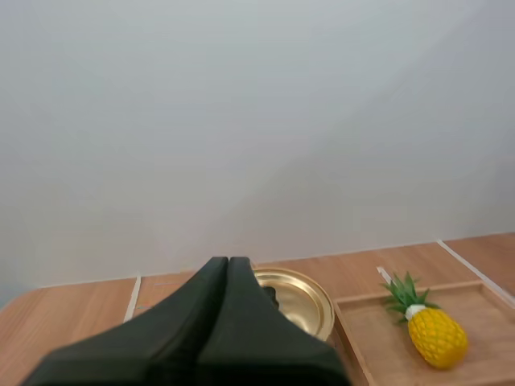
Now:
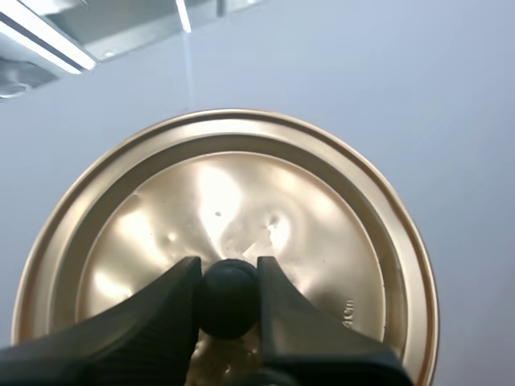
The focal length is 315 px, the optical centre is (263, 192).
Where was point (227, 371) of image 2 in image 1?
out of view
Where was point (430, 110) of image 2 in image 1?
out of view
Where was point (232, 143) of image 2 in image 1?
out of view
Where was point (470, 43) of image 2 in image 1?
out of view
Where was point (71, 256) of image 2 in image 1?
out of view
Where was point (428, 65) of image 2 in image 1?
out of view
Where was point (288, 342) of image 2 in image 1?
on the gripper
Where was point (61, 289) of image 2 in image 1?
out of view
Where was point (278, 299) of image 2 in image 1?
on the gripper
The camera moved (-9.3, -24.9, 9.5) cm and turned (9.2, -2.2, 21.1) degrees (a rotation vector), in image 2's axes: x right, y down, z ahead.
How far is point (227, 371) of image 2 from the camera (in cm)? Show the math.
Match in image 1: out of view, so can't triangulate
Depth by eye ≈ 12.6 cm
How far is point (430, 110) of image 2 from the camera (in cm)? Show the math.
Match in image 1: out of view, so can't triangulate
Depth by eye ≈ 34.5 cm
